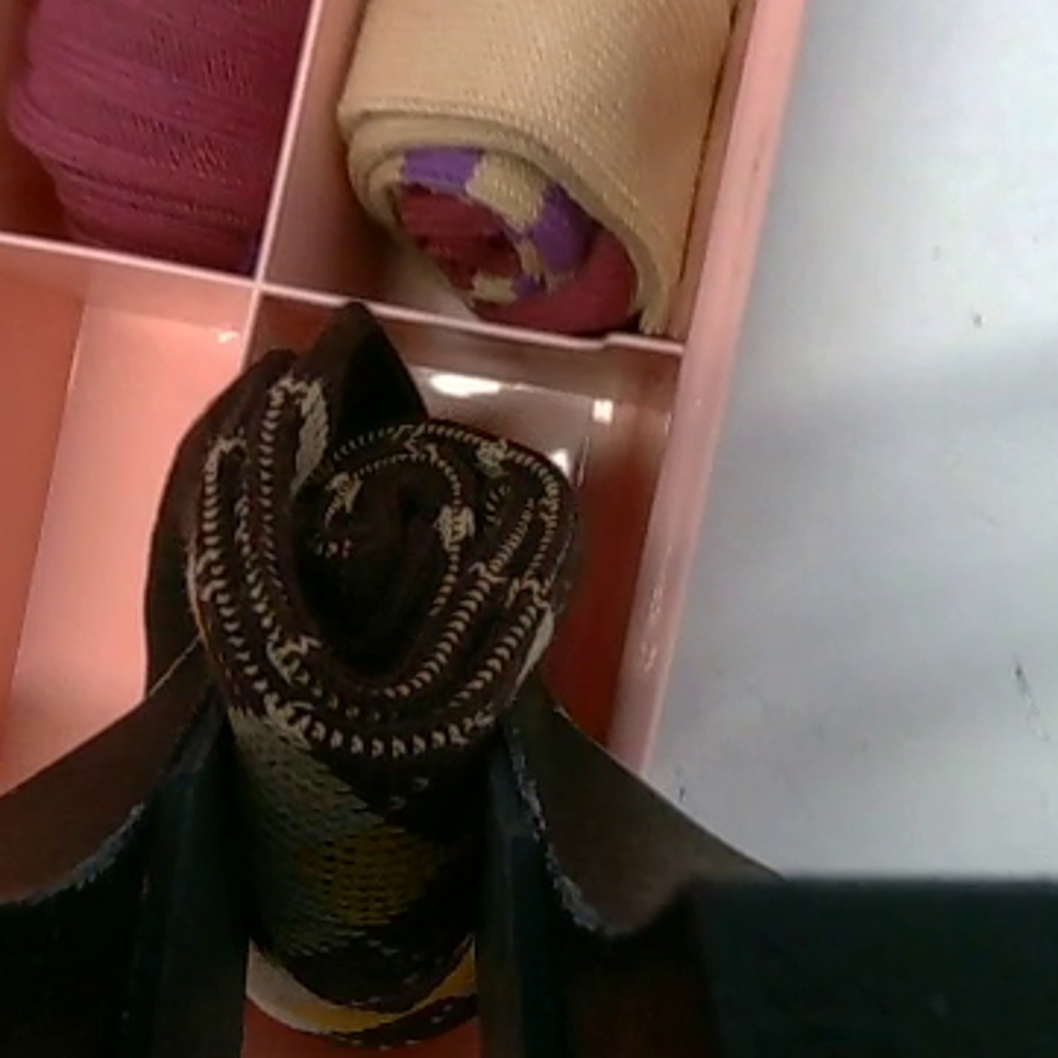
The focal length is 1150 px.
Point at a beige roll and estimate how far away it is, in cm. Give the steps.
Location: (552, 39)
Opposite edges: (366, 9), (719, 81)
Size in pixels = sqrt((719 - 366)^2 + (81 - 9)^2) = 360 px
True size: about 5.1 cm
Depth = focal length * true size / size in pixels = 1150 * 5.1 / 360 = 16.3 cm
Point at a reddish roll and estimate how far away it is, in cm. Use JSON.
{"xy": [171, 10], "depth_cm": 17.4}
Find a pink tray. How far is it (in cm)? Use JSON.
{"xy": [704, 326], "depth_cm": 13.5}
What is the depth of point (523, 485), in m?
0.12
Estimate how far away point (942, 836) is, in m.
0.21
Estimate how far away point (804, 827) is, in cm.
21.3
